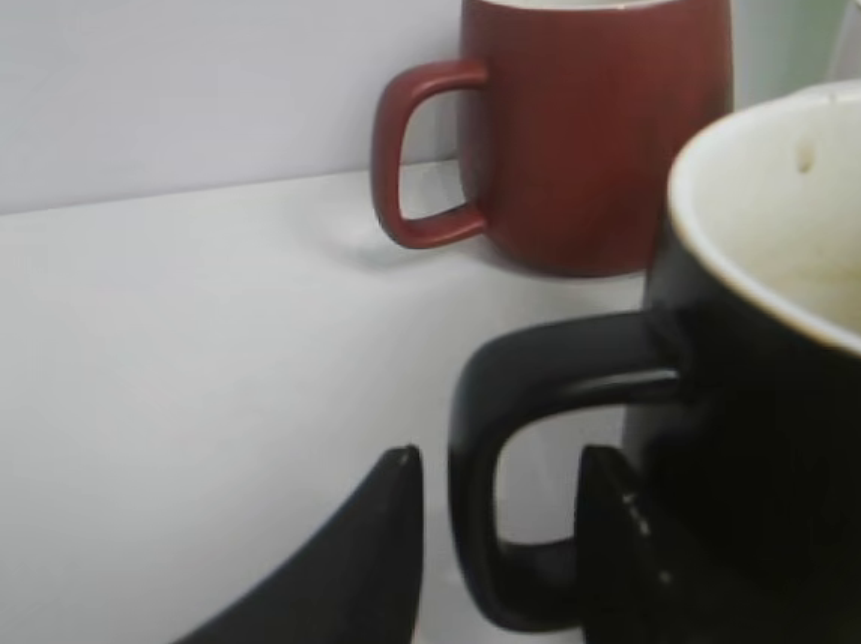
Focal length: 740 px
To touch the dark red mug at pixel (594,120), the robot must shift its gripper 28 mm right, 50 mm up and 108 mm forward.
